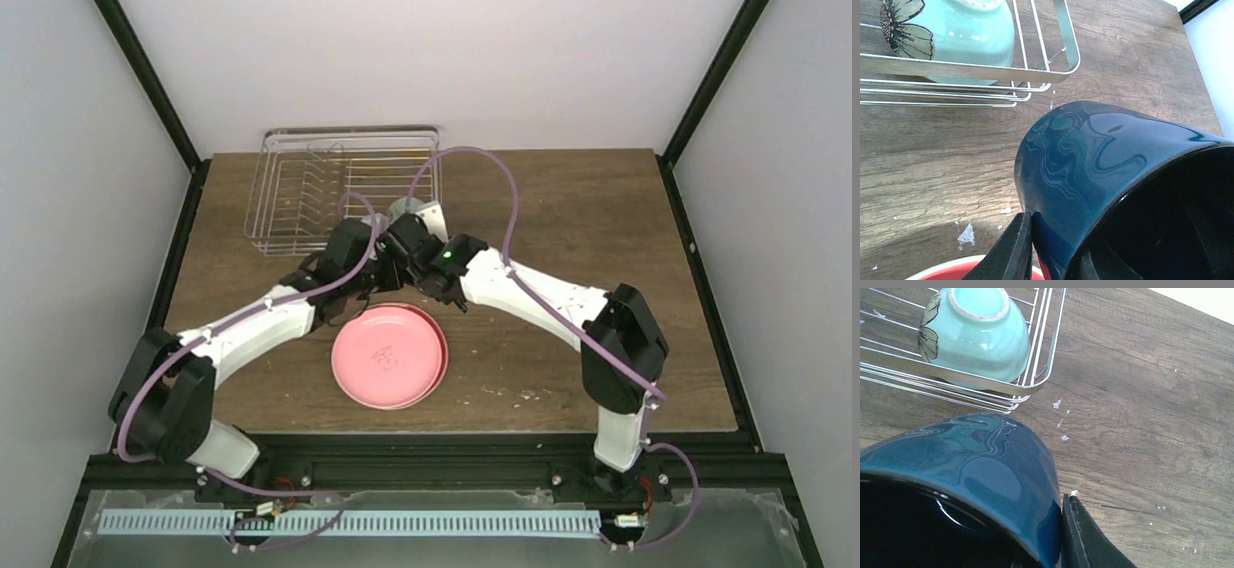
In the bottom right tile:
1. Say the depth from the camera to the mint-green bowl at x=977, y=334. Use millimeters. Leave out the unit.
200
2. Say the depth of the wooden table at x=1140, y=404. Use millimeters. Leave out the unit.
333
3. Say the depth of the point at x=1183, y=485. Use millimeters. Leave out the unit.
312
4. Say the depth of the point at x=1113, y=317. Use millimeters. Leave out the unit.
373
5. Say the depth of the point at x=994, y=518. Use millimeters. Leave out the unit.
64
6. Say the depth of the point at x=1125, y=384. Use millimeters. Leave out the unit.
337
